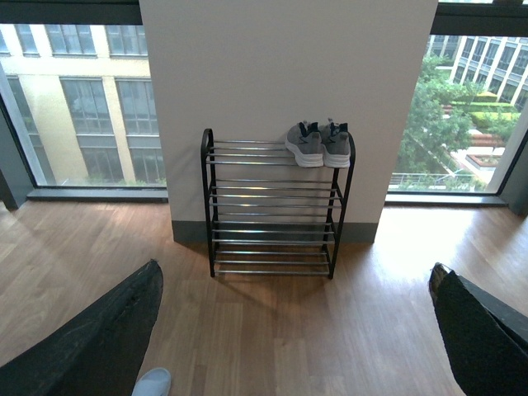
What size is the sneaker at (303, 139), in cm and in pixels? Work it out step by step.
True size ~ 14.8 cm
Edges: (302, 122), (305, 167)
Apparent size = sqrt((305 - 302)**2 + (167 - 122)**2) = 45 px
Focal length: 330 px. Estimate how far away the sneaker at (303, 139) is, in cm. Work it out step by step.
Depth = focal length * true size / apparent size = 330 * 14.8 / 45 = 108.5 cm
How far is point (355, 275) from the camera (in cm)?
119.4
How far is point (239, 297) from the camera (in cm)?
111.4
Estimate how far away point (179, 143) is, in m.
1.188
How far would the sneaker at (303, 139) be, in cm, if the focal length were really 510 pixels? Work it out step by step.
Depth = focal length * true size / apparent size = 510 * 14.8 / 45 = 167.7 cm
